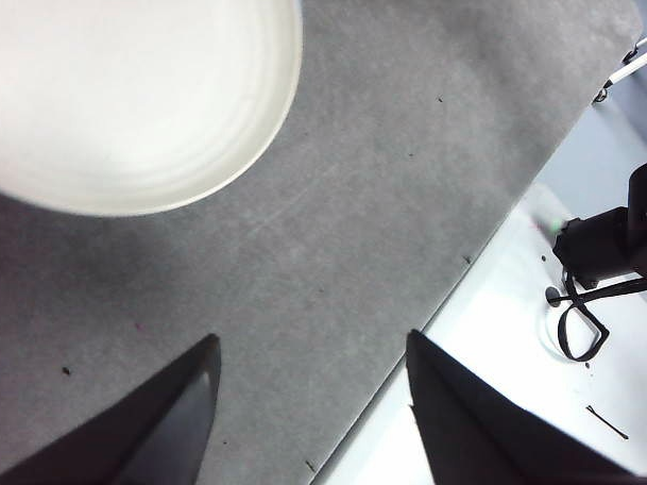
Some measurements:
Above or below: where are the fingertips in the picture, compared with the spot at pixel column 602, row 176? The fingertips appear below the spot at pixel column 602, row 176 in the picture.
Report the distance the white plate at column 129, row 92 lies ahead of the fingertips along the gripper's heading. Ignoring sideways offset, the white plate at column 129, row 92 is ahead of the fingertips along the gripper's axis by 18 cm.
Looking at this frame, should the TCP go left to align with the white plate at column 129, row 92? yes
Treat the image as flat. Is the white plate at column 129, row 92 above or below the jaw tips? In the image, the white plate at column 129, row 92 is above the jaw tips.
